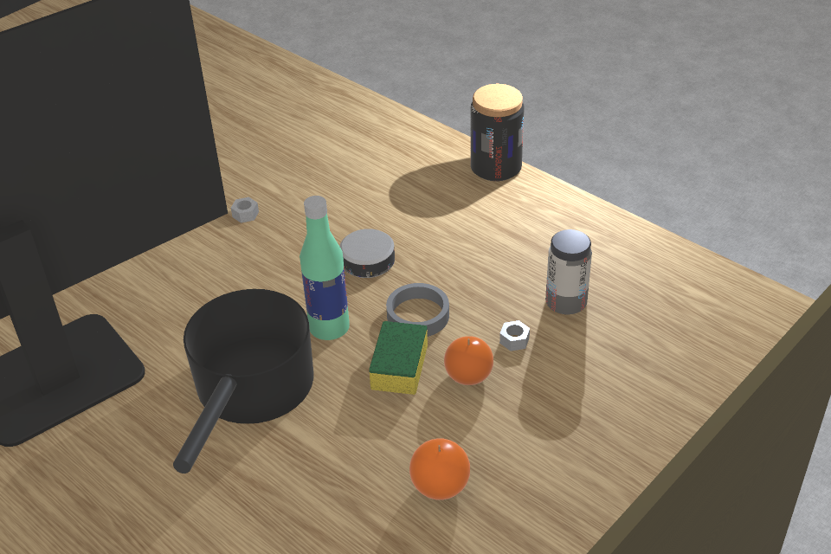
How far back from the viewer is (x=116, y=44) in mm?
1372

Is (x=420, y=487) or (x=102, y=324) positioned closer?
(x=420, y=487)

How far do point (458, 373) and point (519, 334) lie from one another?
14.6cm

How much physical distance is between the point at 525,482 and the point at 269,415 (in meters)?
0.36

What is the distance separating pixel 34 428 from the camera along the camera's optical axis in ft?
4.97

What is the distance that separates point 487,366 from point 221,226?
0.56m

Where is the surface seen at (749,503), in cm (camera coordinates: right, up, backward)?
(49.1, -33.3, -165.1)

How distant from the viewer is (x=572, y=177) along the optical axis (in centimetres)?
290.1

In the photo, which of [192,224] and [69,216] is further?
[192,224]

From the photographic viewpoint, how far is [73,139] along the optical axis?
140.4 cm

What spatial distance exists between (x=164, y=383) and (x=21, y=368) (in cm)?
21.0

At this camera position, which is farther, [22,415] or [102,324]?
[102,324]

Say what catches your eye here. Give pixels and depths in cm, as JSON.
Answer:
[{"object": "bottle", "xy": [323, 274], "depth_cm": 155.2}, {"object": "sponge", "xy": [398, 357], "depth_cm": 154.8}]

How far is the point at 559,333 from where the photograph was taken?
1632mm

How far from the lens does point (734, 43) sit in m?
3.37

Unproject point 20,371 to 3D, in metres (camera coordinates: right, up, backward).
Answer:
(-0.561, -0.135, -1.594)

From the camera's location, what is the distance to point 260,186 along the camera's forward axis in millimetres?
1918

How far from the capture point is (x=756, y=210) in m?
2.78
